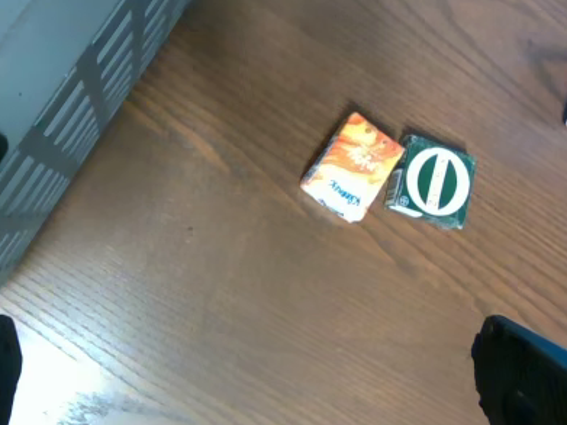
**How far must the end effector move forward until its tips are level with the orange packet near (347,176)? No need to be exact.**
26 cm

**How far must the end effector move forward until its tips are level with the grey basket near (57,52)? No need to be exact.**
11 cm

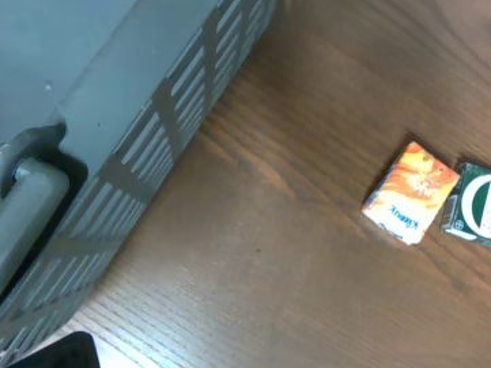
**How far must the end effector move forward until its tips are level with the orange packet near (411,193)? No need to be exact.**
27 cm

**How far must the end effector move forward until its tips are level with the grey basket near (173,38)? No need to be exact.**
12 cm

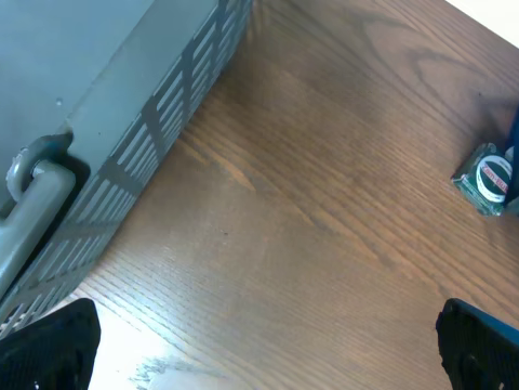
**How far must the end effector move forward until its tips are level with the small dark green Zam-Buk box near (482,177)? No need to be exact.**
31 cm

